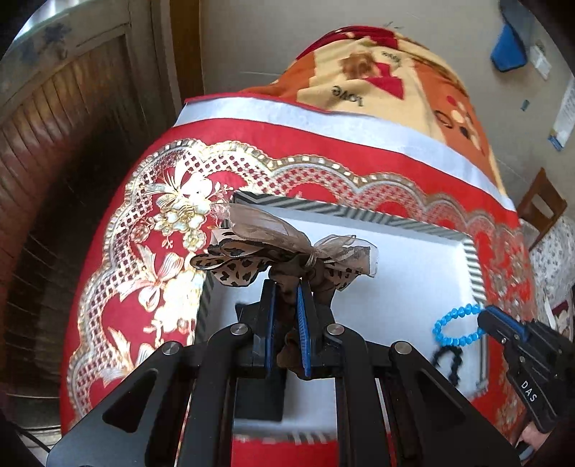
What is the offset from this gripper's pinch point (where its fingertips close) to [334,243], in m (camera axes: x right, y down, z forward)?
(0.037, -0.029, 0.029)

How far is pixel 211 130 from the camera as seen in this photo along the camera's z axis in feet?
0.861

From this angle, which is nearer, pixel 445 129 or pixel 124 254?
pixel 124 254

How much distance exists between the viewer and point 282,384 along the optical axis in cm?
14.8

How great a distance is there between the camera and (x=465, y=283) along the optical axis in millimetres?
229

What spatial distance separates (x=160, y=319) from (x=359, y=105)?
1.244 ft

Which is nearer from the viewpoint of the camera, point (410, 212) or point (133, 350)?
point (133, 350)

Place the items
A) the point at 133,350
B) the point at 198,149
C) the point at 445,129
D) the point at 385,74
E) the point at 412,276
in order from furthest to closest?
the point at 385,74, the point at 445,129, the point at 198,149, the point at 412,276, the point at 133,350

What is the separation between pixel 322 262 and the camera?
0.149 metres

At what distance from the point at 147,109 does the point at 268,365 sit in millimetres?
562

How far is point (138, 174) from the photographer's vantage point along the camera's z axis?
25.2 cm

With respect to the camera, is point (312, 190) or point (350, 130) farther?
point (350, 130)

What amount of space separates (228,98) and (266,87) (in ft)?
0.206

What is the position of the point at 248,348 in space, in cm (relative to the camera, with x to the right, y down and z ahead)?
(-1.3, 4.0, 7.1)

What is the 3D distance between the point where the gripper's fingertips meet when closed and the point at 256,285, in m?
0.086

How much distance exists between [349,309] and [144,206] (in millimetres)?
268

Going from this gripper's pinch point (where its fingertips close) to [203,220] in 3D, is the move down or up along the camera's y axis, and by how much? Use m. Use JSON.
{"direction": "up", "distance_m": 0.052}

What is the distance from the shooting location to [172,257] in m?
0.216

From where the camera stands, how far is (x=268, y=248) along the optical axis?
128 millimetres

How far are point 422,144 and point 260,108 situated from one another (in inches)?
9.60

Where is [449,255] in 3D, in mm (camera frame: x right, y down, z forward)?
(237, 29, 255)

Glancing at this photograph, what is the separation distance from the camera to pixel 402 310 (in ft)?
0.698

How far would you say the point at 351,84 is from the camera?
10.78 inches

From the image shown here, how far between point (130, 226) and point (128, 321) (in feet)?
0.379

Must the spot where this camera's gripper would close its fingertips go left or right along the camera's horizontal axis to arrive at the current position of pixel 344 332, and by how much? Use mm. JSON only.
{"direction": "right", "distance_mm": 23}

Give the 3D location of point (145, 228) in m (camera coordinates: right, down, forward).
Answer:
(-0.166, -0.008, 0.227)

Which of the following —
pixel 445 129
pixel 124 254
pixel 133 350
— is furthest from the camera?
pixel 445 129
